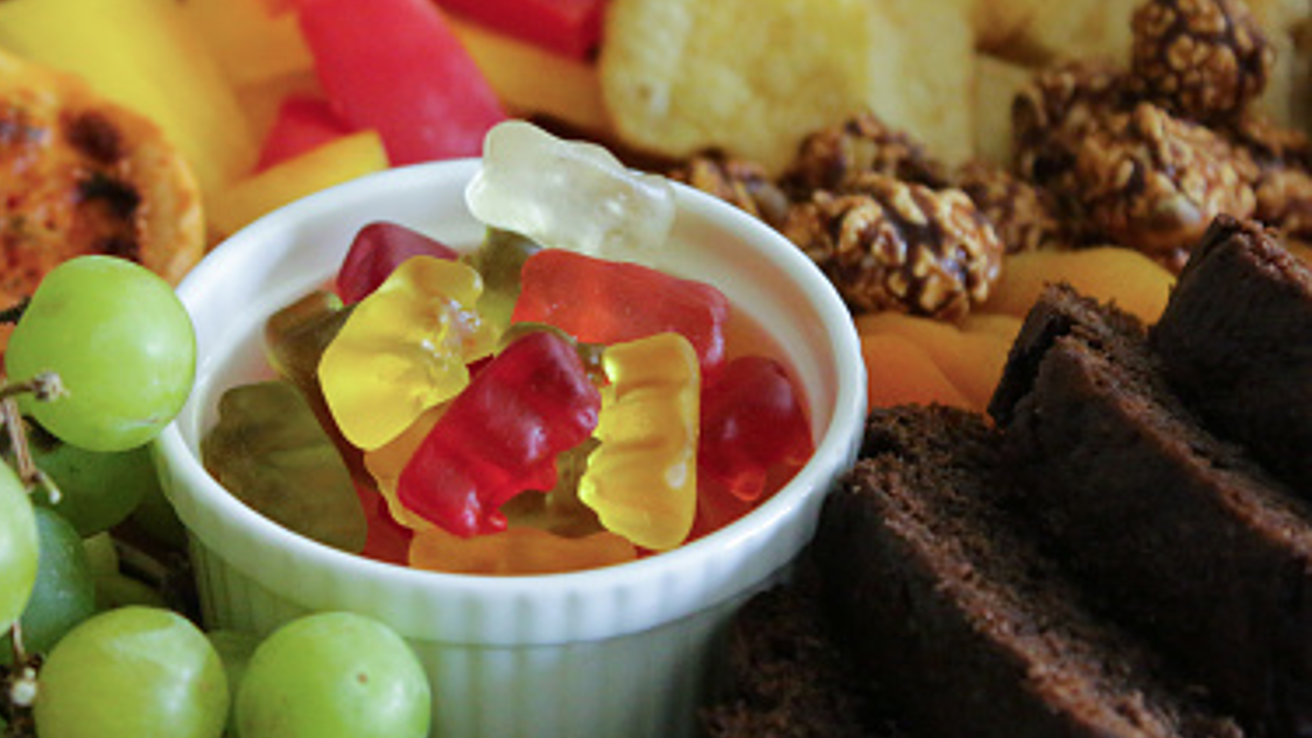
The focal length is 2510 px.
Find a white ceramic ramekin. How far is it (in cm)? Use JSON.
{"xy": [516, 631], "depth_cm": 24.3}
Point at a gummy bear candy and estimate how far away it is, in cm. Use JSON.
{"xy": [621, 302], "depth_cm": 26.3}
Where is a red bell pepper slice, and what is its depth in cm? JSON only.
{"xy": [362, 26], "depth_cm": 33.9}
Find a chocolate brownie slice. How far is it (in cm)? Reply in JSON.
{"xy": [1026, 666], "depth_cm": 22.6}
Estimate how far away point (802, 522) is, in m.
0.25
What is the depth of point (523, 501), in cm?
25.6
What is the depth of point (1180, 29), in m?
0.33
